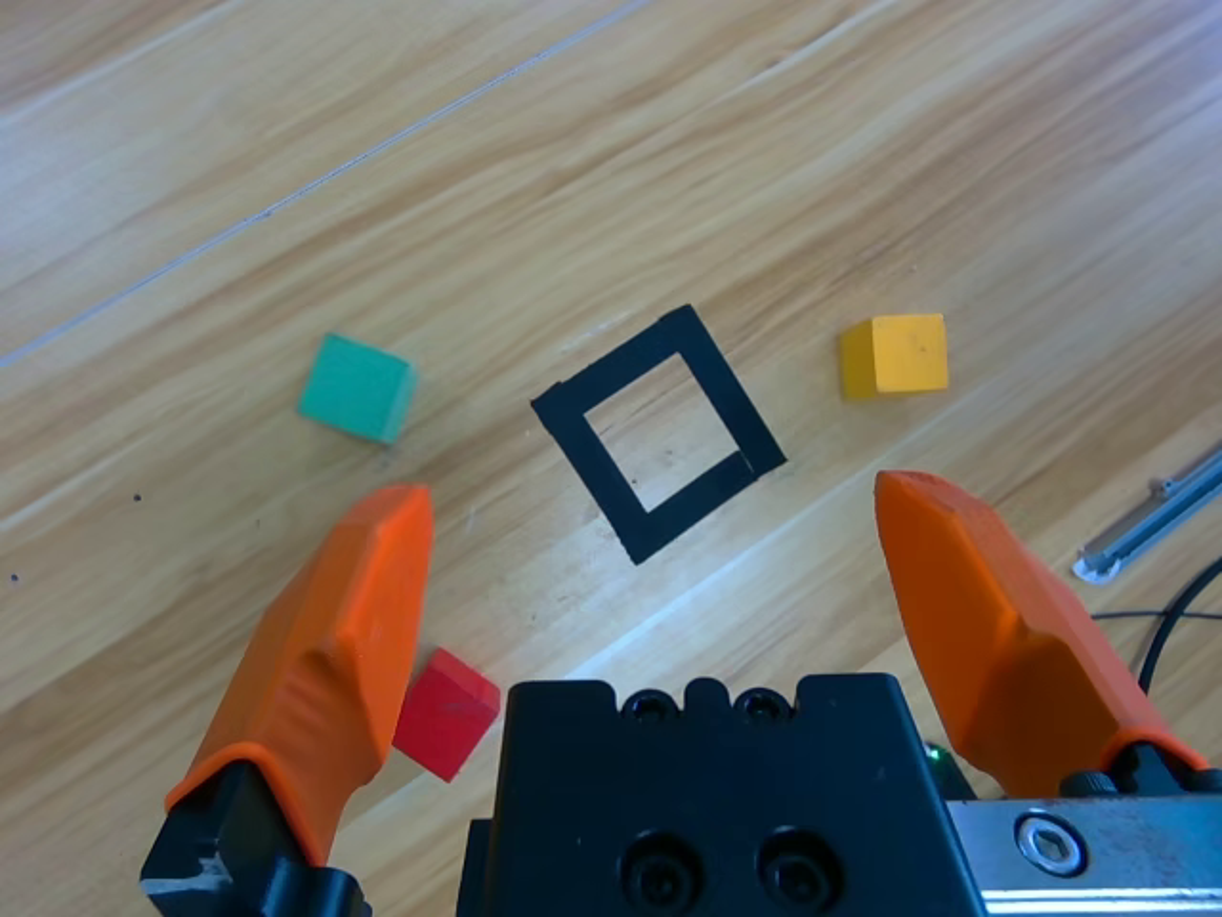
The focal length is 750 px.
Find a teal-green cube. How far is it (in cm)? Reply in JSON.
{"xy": [358, 390], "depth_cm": 34.4}
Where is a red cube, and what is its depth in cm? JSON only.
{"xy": [451, 705], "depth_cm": 34.4}
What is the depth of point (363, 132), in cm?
38.7
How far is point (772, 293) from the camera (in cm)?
41.4
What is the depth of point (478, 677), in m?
0.376
